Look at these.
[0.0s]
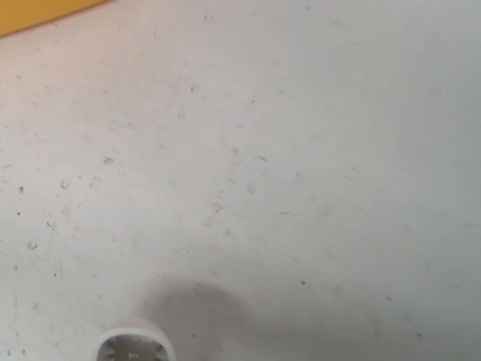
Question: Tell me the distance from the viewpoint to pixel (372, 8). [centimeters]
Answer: 22.4 cm from the camera.

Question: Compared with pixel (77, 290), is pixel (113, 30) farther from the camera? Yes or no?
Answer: Yes.

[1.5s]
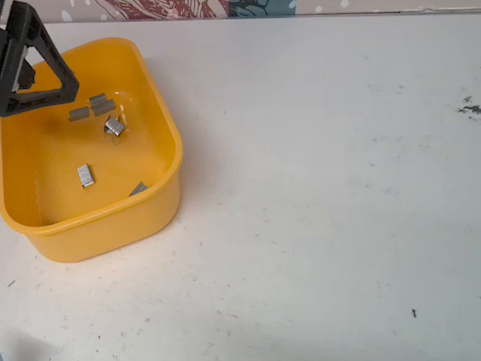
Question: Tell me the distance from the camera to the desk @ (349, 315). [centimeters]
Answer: About 31.8 cm from the camera.

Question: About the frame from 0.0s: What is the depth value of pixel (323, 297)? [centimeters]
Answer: 17.9 cm or so.

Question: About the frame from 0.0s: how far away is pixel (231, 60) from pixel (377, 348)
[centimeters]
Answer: Around 12.7 cm.

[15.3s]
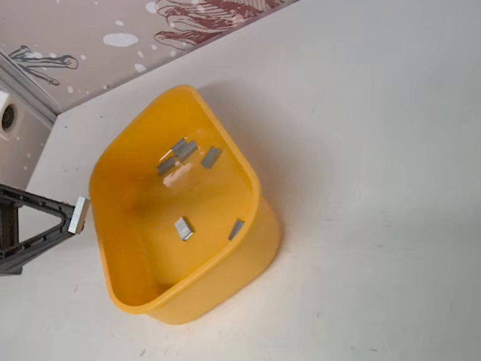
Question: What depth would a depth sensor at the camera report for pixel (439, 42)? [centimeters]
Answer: Somewhere near 42.1 cm.

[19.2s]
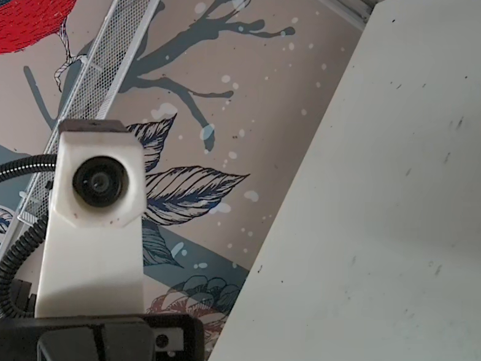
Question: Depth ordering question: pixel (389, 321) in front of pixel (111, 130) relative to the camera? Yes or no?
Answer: No.

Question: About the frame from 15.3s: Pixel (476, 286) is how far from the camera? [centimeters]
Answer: The camera is 30.2 cm from pixel (476, 286).

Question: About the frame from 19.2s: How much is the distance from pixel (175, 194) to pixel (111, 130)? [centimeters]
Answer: About 56.5 cm apart.

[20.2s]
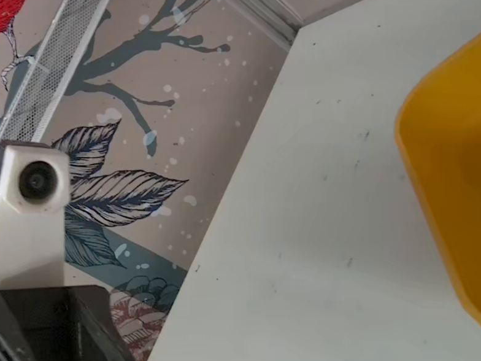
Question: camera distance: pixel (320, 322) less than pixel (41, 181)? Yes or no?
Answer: No.

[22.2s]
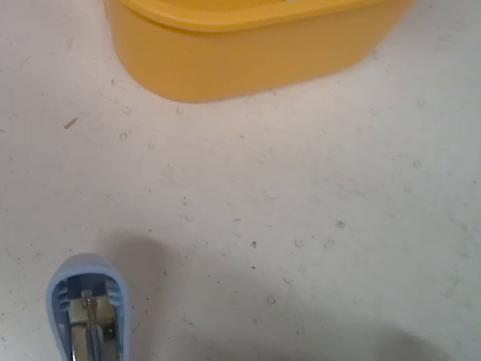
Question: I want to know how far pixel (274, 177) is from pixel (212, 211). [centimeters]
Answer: I'd say 3.5 cm.

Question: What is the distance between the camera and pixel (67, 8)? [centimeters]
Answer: Maybe 23.0 cm.

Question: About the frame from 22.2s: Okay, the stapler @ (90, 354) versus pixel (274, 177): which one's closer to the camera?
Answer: That's the stapler @ (90, 354).

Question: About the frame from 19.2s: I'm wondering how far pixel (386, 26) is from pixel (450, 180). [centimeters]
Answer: 30.5 cm

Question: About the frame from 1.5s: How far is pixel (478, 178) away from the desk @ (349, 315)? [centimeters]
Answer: I'd say 15.4 cm.

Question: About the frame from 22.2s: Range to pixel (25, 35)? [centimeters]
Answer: Pixel (25, 35) sits about 21.6 cm away.

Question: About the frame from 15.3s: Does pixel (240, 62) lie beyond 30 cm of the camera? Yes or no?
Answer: Yes.

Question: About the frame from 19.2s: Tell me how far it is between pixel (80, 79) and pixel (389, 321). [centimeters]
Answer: That's roughly 47.7 cm.

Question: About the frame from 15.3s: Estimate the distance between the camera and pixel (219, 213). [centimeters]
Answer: 43.2 cm.

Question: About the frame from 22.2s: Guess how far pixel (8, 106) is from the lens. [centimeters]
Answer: About 19.6 cm.

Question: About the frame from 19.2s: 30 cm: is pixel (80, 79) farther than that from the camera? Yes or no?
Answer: Yes.

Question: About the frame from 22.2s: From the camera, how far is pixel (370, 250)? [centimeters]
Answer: I'd say 21.2 cm.

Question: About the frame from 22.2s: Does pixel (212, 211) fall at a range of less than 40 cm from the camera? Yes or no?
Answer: Yes.

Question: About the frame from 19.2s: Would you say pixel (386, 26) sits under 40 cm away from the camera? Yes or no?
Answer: No.

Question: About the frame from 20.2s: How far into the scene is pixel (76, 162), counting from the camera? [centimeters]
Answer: It's roughly 65.8 cm from the lens.

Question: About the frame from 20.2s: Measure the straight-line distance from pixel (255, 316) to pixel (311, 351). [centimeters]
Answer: Just about 9.8 cm.

